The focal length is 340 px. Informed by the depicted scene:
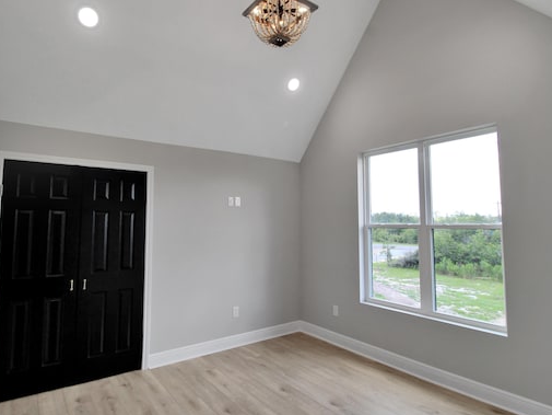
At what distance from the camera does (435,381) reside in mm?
3306

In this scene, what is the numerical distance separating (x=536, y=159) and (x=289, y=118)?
8.57 feet

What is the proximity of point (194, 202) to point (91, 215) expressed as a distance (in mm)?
1097

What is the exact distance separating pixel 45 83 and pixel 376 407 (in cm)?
392

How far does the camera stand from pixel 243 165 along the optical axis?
4427mm

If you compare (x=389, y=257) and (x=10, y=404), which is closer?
(x=10, y=404)

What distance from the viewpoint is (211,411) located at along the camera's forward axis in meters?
2.79

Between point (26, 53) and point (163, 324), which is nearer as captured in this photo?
point (26, 53)

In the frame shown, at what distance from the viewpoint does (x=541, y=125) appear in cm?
272

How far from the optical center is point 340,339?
425 cm

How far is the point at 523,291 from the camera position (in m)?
2.82

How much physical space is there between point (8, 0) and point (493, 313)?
15.1 ft

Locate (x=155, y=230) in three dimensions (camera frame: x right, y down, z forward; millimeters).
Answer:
(-1317, 248, 3650)

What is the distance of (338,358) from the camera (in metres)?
3.87

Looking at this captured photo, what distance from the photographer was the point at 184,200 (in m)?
3.88

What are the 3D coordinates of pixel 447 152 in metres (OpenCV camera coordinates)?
(1.71, -0.55, 3.42)

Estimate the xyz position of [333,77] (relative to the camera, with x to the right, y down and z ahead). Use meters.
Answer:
(0.73, -1.65, 4.26)

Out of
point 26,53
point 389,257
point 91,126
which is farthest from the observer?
point 389,257

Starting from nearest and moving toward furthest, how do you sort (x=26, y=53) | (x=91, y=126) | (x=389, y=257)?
(x=26, y=53) < (x=91, y=126) < (x=389, y=257)

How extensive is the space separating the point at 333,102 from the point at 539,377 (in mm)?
3452

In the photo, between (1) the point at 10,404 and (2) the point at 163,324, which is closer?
(1) the point at 10,404

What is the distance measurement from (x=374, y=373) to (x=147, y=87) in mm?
3644

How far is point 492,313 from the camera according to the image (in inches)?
120
